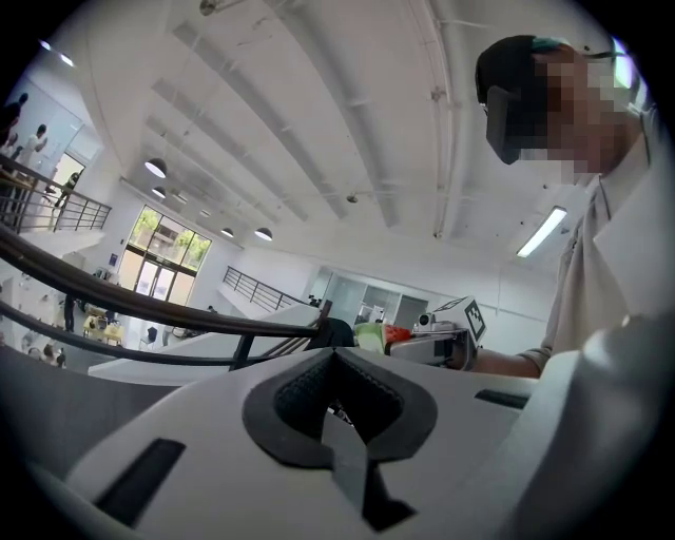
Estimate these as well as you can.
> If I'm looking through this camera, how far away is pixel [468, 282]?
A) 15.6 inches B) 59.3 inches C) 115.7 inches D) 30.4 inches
C)
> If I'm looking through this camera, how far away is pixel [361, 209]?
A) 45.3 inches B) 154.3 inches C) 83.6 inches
B)
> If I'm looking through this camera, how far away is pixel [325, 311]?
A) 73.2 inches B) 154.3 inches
B)
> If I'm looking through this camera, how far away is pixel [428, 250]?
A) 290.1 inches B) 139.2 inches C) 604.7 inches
B)
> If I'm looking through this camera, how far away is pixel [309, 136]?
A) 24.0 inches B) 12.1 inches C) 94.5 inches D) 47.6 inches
C)
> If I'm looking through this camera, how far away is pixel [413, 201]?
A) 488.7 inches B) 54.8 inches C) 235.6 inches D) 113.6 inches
D)
